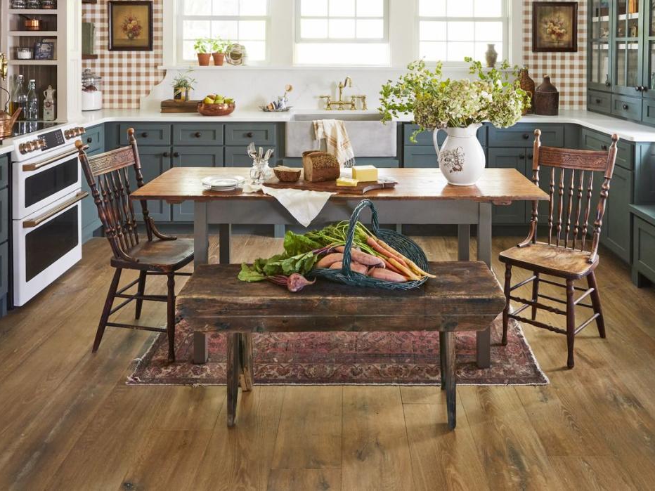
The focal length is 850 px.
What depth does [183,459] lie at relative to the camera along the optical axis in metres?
2.76

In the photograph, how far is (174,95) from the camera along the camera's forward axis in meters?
6.91

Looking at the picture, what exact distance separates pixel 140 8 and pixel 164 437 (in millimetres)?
4878

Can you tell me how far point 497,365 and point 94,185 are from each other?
74.0 inches

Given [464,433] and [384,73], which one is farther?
[384,73]

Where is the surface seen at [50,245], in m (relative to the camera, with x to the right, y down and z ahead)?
(-1.55, 0.00, 4.79)

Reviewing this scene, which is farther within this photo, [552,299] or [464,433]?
[552,299]

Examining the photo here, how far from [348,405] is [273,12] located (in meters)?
4.46

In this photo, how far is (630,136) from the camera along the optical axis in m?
4.96

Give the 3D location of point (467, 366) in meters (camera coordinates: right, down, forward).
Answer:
(0.60, 0.52, 3.63)

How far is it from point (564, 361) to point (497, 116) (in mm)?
1112

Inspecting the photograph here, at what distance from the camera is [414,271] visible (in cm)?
297

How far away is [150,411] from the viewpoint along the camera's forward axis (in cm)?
315

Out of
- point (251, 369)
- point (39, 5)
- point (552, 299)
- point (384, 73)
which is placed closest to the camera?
point (251, 369)

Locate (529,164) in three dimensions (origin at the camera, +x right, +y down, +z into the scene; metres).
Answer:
(1.51, -0.61, 6.35)

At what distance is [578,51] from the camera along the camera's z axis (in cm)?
704

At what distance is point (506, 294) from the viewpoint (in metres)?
3.94

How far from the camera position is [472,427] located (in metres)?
3.00

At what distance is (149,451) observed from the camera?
2824mm

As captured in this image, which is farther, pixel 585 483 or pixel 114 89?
pixel 114 89

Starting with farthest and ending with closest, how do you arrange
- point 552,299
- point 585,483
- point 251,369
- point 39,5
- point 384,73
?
1. point 384,73
2. point 39,5
3. point 552,299
4. point 251,369
5. point 585,483

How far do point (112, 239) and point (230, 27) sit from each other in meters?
3.81

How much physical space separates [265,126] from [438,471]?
4.06 meters
